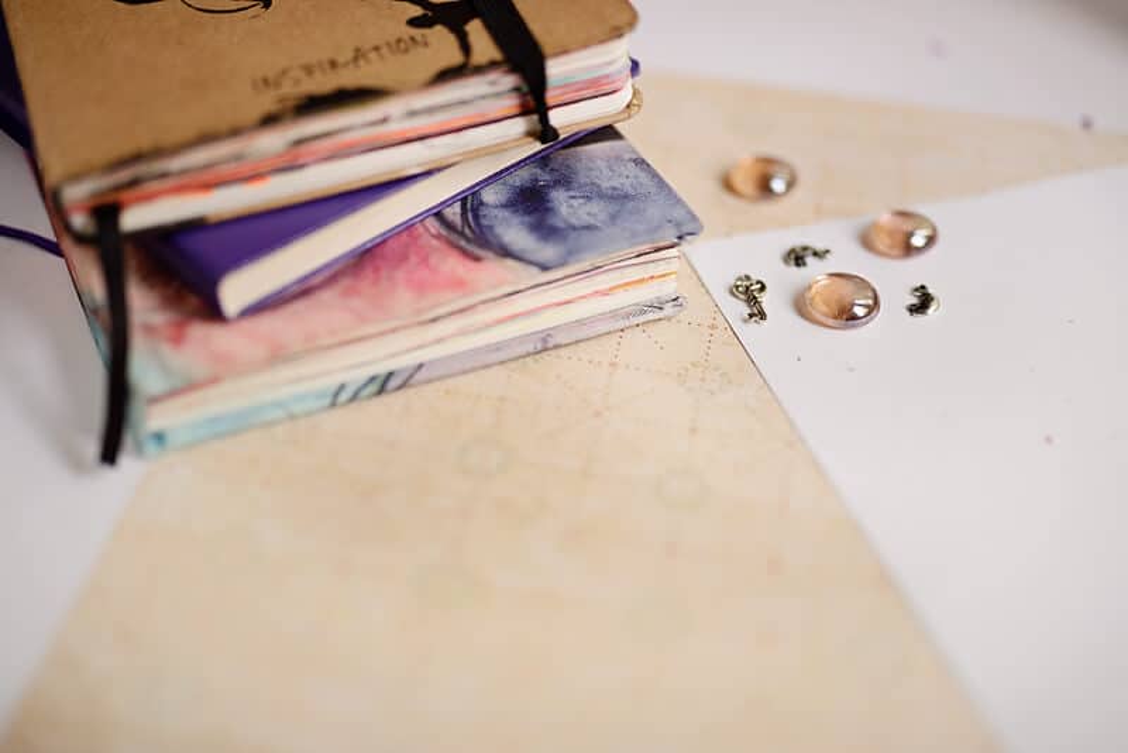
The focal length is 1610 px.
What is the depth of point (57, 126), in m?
0.39
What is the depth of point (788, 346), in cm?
44.3
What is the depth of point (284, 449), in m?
0.41
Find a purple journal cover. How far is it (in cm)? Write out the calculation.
Location: (281, 230)
Endpoints: (171, 268), (581, 133)
Size in the image = √((581 - 171)² + (268 - 133)²) = 432 px
Real size ≈ 10.5 cm
Distance from the camera = focal length × real size / size in the image = 1610 × 10.5 / 432 = 39.1 cm
